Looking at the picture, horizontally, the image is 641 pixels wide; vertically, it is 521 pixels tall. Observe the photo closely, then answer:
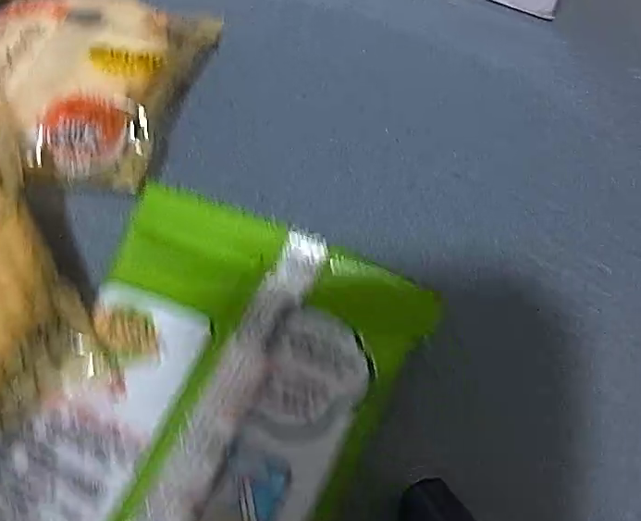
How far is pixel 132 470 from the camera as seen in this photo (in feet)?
0.32

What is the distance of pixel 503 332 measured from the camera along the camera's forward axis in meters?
0.14

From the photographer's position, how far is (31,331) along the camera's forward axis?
0.11m

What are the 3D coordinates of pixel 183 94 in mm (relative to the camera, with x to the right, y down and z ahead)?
(-41, -53, 172)

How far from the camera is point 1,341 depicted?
0.343ft

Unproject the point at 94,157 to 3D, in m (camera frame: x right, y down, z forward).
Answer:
(-0.058, -0.028, 0.140)

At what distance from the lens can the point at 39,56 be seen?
15.3 cm

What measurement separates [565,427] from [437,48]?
5.43 inches

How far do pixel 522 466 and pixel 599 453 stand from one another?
2.5 centimetres

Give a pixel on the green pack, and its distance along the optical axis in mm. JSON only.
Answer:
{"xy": [167, 517], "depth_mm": 94}

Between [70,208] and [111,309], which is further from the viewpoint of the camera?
[70,208]

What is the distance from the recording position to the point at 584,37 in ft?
0.74

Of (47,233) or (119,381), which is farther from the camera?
(47,233)

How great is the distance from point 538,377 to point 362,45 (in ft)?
0.41

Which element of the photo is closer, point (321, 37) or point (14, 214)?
point (14, 214)

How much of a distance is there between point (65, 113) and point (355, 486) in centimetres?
12.1

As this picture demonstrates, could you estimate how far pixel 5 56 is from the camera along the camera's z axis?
153 mm

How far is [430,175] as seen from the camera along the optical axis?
16.6 centimetres
